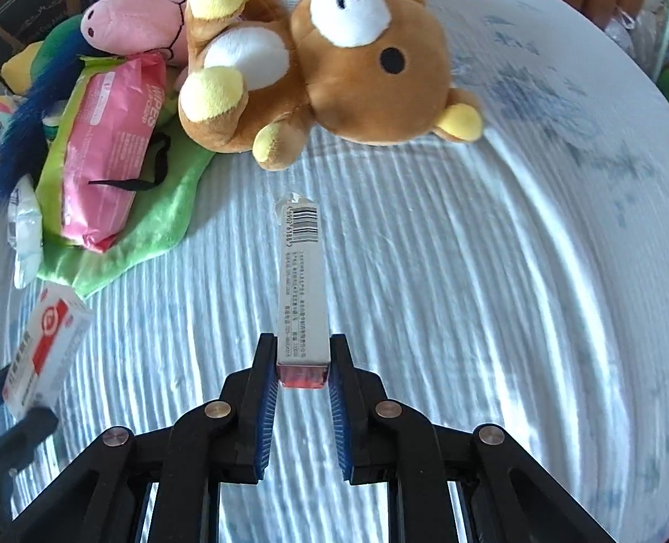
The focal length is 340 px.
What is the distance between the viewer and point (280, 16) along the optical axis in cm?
16.3

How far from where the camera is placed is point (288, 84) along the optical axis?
6.39 inches

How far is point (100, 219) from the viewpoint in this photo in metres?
0.183

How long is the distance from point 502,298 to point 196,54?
0.233m

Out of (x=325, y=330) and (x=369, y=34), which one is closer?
(x=325, y=330)

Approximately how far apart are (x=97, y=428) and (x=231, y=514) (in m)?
0.110

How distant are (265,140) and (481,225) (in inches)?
5.50

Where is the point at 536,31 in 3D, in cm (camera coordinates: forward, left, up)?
(26.6, -24.5, 27.2)

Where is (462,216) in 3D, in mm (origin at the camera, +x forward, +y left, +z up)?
(202, -81, 34)

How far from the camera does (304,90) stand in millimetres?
166

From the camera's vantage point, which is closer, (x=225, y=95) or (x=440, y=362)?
(x=225, y=95)

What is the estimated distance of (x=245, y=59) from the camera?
0.152 m

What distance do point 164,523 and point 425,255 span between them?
0.184 meters

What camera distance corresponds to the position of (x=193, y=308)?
0.644 ft

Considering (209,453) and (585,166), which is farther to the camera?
(585,166)

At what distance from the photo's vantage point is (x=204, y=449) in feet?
0.207

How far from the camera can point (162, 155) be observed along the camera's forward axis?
0.218 m
